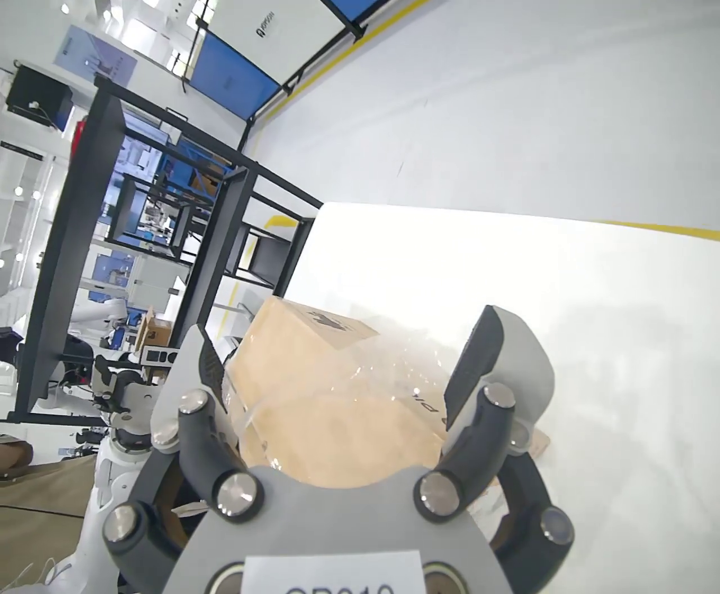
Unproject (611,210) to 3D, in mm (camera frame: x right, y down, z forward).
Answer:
(707, -238, 702)

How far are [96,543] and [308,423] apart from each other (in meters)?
0.475

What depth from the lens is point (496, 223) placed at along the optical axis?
31.5 centimetres

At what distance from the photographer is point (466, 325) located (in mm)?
318

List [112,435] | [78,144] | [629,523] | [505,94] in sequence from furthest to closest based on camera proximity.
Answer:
[505,94] → [78,144] → [112,435] → [629,523]

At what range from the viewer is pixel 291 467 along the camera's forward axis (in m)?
0.225

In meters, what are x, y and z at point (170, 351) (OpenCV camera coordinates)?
(-0.289, 0.086, 0.428)

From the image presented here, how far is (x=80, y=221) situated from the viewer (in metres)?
0.637

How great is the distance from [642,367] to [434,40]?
1956 millimetres

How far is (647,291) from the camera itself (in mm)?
203

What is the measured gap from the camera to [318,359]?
246 mm

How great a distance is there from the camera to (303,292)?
2.030 ft

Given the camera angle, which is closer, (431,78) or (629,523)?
(629,523)

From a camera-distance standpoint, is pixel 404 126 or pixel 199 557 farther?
pixel 404 126

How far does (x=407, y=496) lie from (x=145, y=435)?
445 mm

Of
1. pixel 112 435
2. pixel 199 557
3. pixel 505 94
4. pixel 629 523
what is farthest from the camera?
pixel 505 94

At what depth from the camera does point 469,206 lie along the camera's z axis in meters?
1.007

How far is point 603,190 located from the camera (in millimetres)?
724

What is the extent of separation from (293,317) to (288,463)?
0.444 ft

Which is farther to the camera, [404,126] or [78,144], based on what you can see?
[404,126]

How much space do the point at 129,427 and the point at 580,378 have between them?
50.5cm

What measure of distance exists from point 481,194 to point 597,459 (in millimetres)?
970

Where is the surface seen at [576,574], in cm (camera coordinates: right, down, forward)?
(17.7, 21.9, 19.3)
